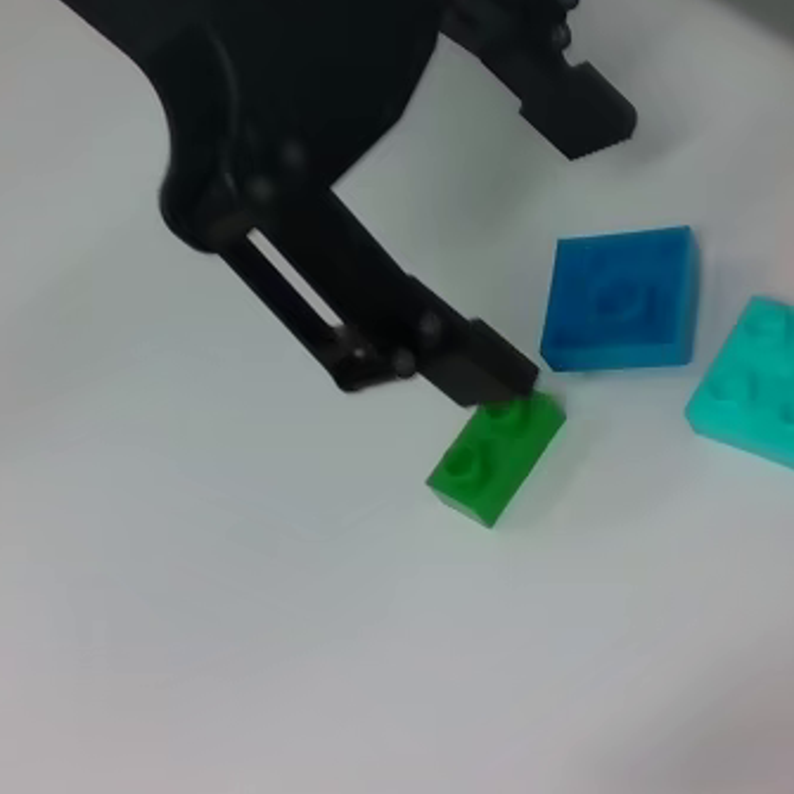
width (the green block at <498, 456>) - 0.7 inches
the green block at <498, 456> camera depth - 12.4 inches
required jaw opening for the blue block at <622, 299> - 1.3 inches
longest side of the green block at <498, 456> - 1.3 inches
